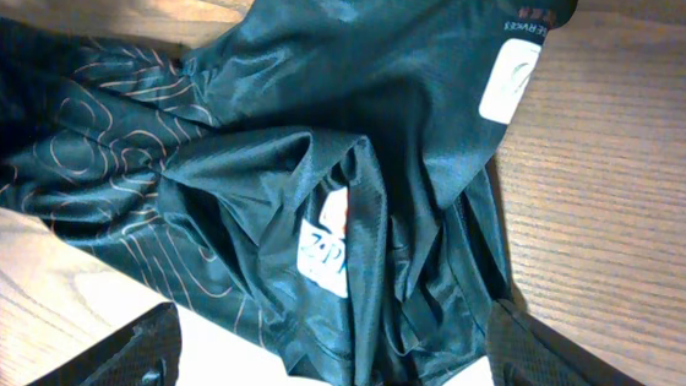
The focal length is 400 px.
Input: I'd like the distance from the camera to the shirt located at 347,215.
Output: About 18.9 cm
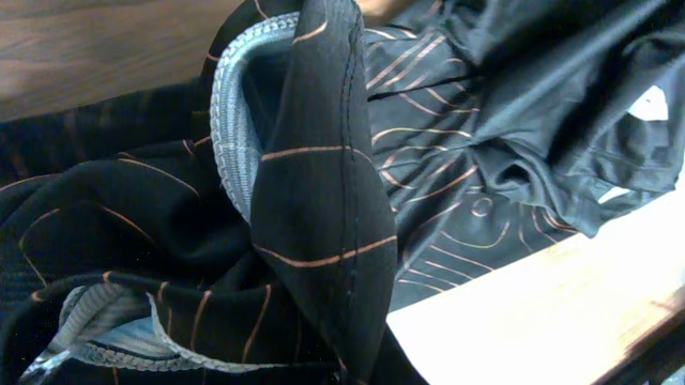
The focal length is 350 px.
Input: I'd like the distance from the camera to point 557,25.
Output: About 23.6 cm
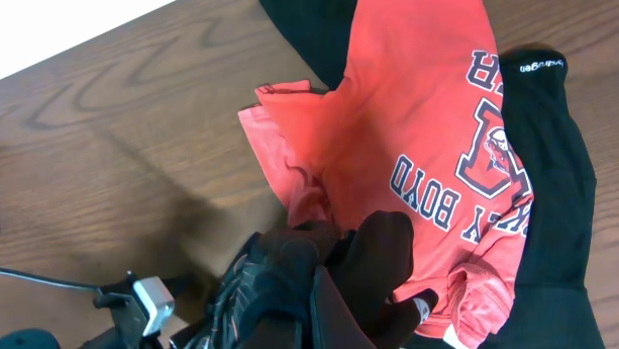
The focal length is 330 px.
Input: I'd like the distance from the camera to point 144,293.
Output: About 31.8 cm
